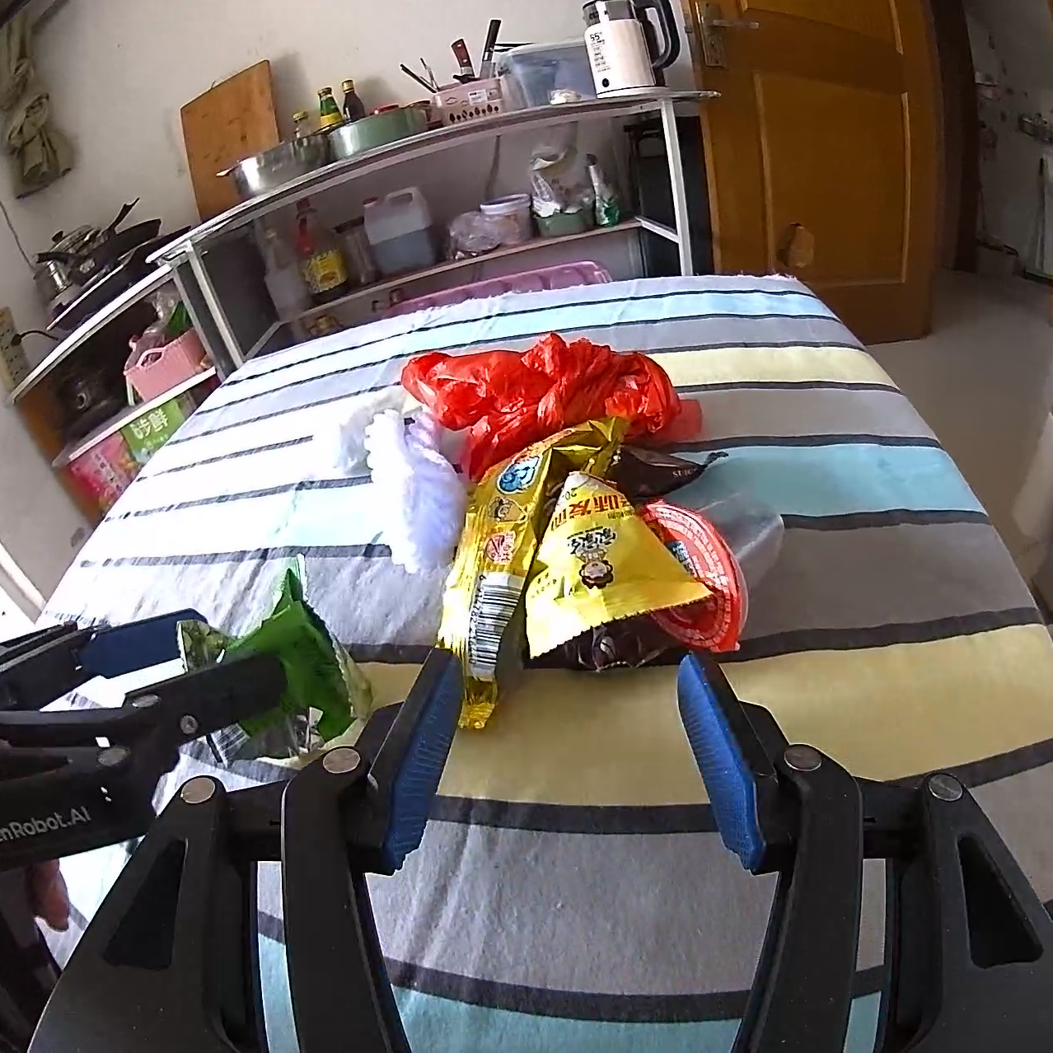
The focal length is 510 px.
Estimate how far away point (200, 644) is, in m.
0.143
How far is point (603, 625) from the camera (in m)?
0.138
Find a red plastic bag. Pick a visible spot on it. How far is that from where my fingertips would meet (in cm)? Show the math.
Where the fingertips would meet: at (571, 675), depth ≈ 12.9 cm
Red plastic bag: at (512, 400), depth ≈ 20.3 cm
Ahead = object depth - fingertip depth = 20.3 - 12.9 = 7.4 cm
Right of the fingertips ≈ -2.3 cm
Down from the fingertips ≈ -9.2 cm
Total distance = sqrt(ahead^2 + right^2 + down^2) = sqrt(7.4^2 + (-2.3)^2 + (-9.2)^2) = 12.0 cm
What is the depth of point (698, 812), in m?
0.114
